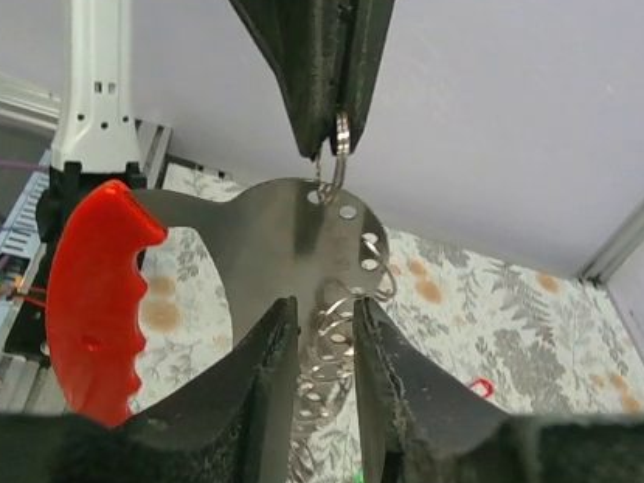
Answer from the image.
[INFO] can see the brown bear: N
[INFO] spatial distance the surface at column 447, row 171 to the silver plate located at column 295, row 219: 0.76 meters
[INFO] the surface at column 197, row 146 depth value: 0.85 meters
[INFO] depth of the surface at column 154, row 42: 0.75 meters
